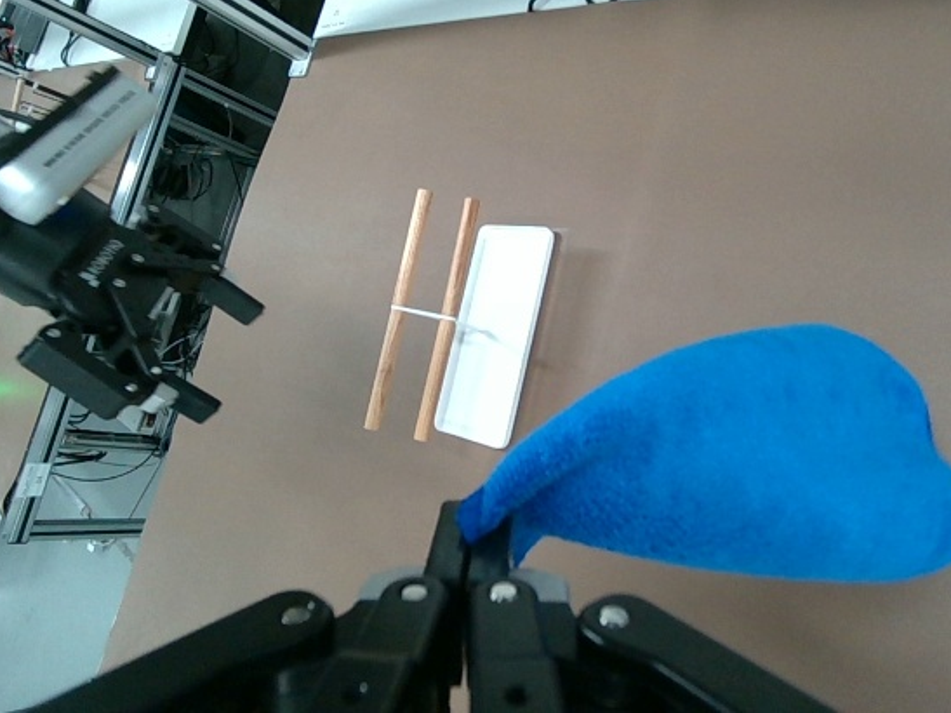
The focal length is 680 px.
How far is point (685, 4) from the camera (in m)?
0.70
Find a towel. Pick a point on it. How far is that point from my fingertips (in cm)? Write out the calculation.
Where the fingertips would meet: pixel (479, 543), depth ≈ 16.4 cm
Towel: pixel (769, 453), depth ≈ 19.5 cm
Forward = object depth - fingertip depth = 19.5 - 16.4 = 3.1 cm
Right of the fingertips ≈ 8.2 cm
Down from the fingertips ≈ -1.5 cm
Distance = sqrt(forward^2 + right^2 + down^2) = sqrt(3.1^2 + 8.2^2 + (-1.5)^2) = 8.9 cm
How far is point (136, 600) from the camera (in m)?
1.10
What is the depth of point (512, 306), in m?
0.75
